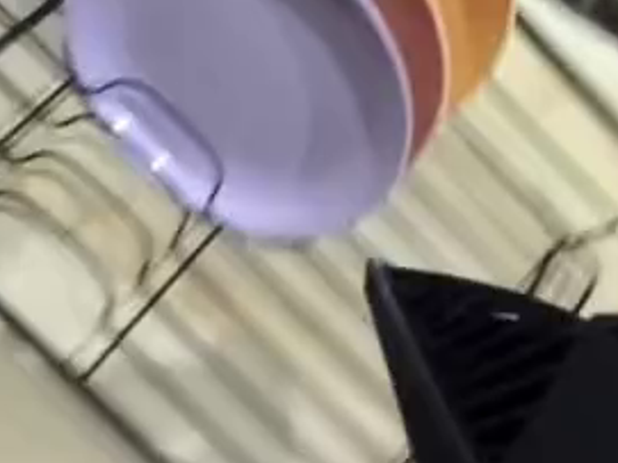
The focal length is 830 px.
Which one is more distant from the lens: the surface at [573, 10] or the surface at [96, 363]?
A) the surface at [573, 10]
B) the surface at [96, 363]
A
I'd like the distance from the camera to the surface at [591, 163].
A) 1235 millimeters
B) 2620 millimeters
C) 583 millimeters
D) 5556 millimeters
C
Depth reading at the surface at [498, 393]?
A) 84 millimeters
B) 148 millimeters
B
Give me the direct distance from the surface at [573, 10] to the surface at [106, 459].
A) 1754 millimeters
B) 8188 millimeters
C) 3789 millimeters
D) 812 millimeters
A
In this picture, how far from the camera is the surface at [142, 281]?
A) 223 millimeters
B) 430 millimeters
B
